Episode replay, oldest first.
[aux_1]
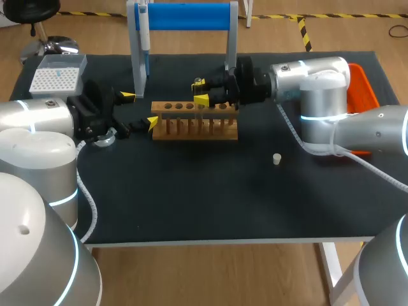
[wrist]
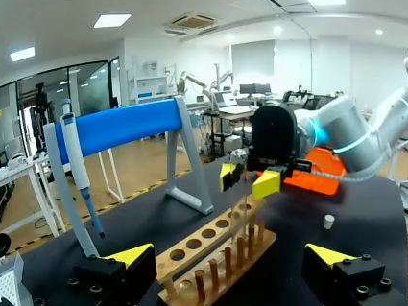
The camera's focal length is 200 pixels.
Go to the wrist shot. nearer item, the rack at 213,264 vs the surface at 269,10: The rack at 213,264
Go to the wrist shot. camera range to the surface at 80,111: 4.86 metres
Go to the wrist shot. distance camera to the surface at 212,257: 0.32 metres
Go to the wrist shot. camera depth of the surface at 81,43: 3.64 metres
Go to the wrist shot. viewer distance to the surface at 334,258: 0.07 metres
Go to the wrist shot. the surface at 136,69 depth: 4.45 metres
